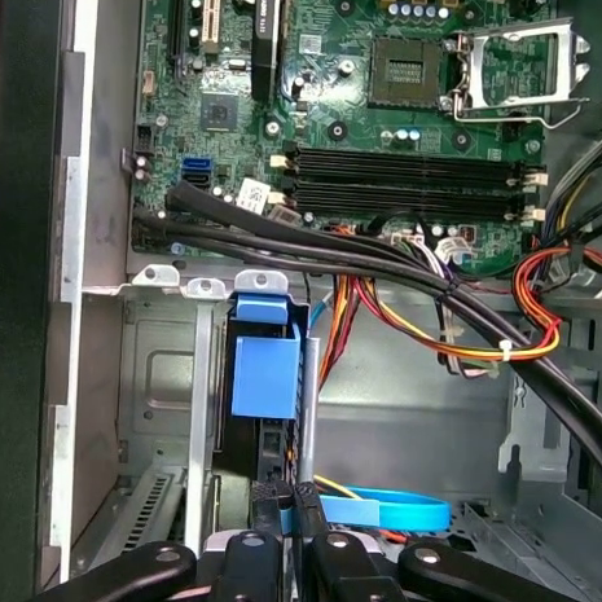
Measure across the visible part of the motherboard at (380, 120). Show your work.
True span ≈ 24.3 cm
Edge pixels: (138, 107), (543, 129)
Span in the image = √((543 - 138)² + (129 - 107)²) = 406 px
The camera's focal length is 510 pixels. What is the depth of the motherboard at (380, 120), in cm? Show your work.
Depth = focal length · true span / span in the image = 510 · 24.3 / 406 = 30.5 cm
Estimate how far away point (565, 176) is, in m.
0.305
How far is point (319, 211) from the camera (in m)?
0.301
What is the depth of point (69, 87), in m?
0.153
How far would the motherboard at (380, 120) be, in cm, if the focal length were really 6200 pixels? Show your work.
Depth = focal length · true span / span in the image = 6200 · 24.3 / 406 = 371.1 cm
